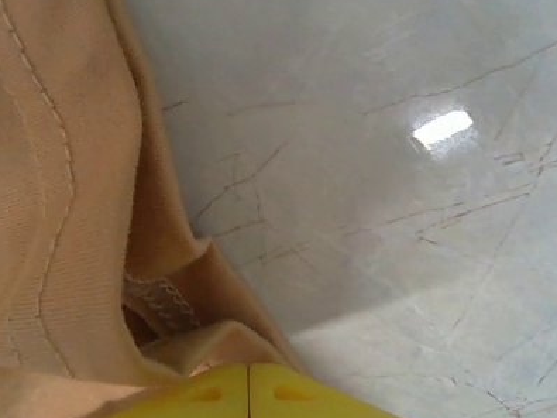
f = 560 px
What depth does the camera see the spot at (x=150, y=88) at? 7.5 cm
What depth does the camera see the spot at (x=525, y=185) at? 9.2 cm
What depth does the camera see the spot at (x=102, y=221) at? 7.4 cm
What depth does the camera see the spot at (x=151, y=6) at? 7.2 cm
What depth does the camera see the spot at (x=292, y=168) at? 8.6 cm
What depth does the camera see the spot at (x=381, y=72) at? 8.0 cm
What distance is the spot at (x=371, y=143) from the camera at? 8.5 cm
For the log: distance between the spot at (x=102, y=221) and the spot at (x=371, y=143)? 4.1 cm
